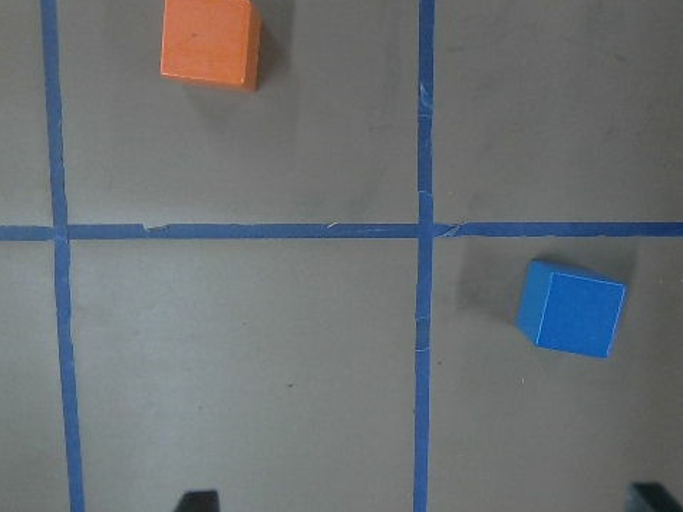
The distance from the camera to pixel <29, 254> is 458 millimeters.
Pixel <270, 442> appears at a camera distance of 476 millimeters.
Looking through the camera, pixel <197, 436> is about 475 millimeters away.
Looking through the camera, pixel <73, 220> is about 454 millimeters away.
